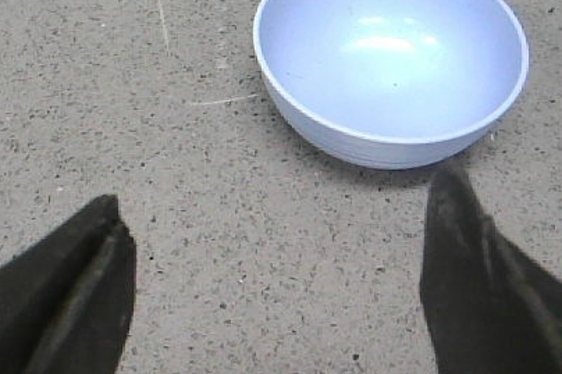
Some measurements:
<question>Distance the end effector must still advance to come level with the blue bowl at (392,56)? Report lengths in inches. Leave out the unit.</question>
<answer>10.8</answer>
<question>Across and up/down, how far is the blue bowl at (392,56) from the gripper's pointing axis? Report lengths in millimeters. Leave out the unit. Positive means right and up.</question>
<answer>61, -42</answer>
